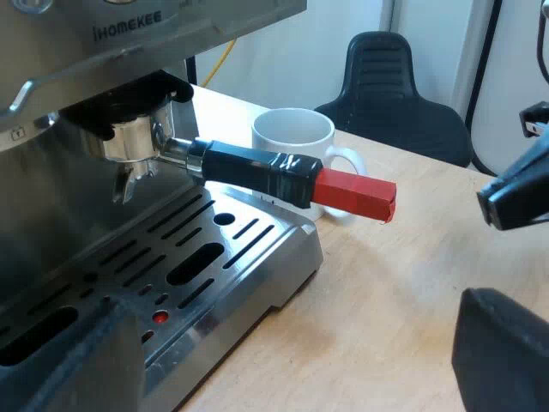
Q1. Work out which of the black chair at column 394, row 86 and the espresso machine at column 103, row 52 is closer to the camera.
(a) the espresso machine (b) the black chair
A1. (a)

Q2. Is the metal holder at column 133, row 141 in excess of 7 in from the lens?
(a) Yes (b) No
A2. (a)

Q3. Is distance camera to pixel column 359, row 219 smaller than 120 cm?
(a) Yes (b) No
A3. (a)

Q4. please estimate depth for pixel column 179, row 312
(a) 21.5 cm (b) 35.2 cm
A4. (b)

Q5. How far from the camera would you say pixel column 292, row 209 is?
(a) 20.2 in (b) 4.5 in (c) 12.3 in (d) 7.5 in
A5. (a)

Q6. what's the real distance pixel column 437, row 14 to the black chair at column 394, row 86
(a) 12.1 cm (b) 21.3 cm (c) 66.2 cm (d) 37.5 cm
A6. (b)

